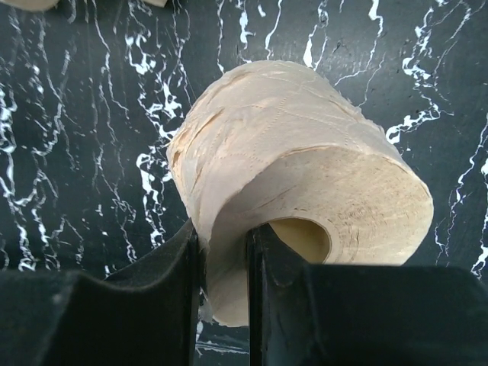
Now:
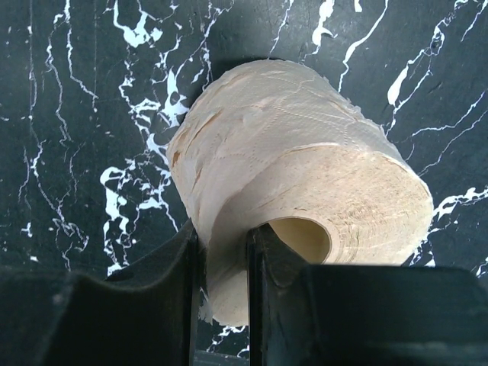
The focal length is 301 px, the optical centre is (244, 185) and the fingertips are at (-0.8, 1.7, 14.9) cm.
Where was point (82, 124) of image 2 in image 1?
[122, 128]
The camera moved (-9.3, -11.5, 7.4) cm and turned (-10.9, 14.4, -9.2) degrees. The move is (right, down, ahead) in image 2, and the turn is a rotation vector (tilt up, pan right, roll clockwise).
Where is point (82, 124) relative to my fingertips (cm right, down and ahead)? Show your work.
Match in image 1: (122, 128)
Lens distortion: small
Without the rotation = (122, 128) rotated by (10.9, -14.4, 9.2) degrees = (28, 21)
Parallax in y = 21 - 124 = -103 px
Pixels from centre = 21 - 185 = -164 px
Depth = (focal length * move down - pixels from centre * move ahead) / parallax = (301 * (-11.5) - (-164) * 7.4) / (-103) = (-3461.5 - (-1213.6)) / (-103) = -2247.9 / (-103) = 21.8 cm
Right of the camera: about -11.9 cm
Down from the camera: about -4.5 cm
From the fingertips = (right, down, depth) - fingertips = (-11.9, -4.5, 21.8) - (-0.8, 1.7, 14.9) = (-11.1, -6.2, 6.9) cm
Between the fingers? no
